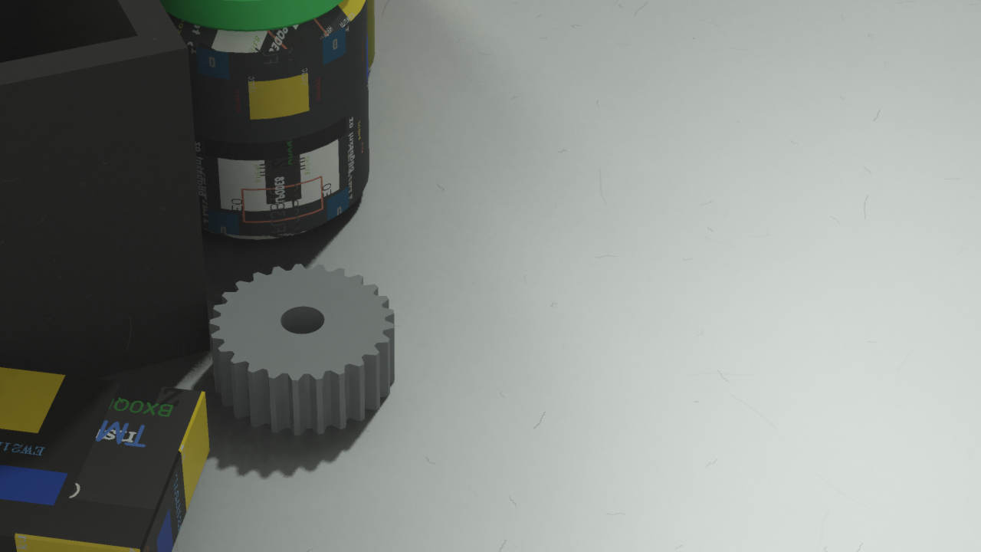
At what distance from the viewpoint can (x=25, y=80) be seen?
2.038 feet

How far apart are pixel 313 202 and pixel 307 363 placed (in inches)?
3.83

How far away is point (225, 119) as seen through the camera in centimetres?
72.2

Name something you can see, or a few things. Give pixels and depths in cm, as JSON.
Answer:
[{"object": "gear", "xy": [303, 349], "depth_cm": 67.6}]

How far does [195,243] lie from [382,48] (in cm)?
20.8

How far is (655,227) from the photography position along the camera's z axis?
77.3 cm

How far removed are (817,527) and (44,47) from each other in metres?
0.358

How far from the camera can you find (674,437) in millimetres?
683

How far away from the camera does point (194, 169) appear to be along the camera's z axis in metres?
0.665

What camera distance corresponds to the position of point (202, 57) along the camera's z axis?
70.9 centimetres

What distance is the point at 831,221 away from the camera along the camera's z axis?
0.778m

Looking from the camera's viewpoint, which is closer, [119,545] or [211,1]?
[119,545]

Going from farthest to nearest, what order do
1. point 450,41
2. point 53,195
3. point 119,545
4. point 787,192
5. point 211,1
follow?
point 450,41, point 787,192, point 211,1, point 53,195, point 119,545

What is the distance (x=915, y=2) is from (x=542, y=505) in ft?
1.167

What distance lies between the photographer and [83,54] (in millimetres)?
633

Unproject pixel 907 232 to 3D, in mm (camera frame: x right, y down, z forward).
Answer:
(154, -16, 774)

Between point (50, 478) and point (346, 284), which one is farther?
point (346, 284)

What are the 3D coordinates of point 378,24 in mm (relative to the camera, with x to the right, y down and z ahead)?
(-47, -105, 880)
